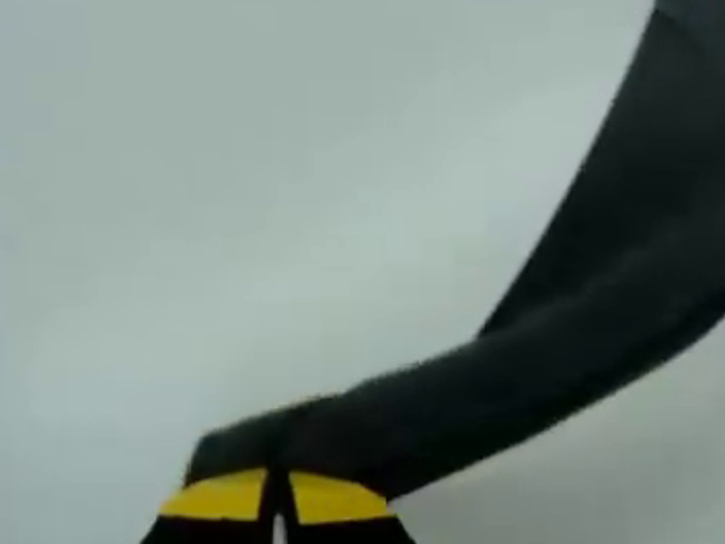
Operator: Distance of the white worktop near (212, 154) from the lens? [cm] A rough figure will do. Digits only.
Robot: 17
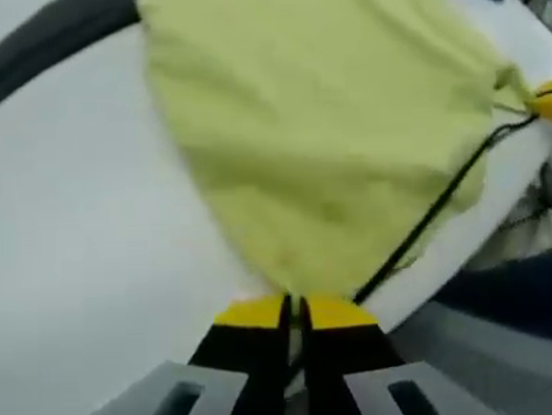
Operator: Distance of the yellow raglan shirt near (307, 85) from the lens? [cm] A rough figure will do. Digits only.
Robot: 16
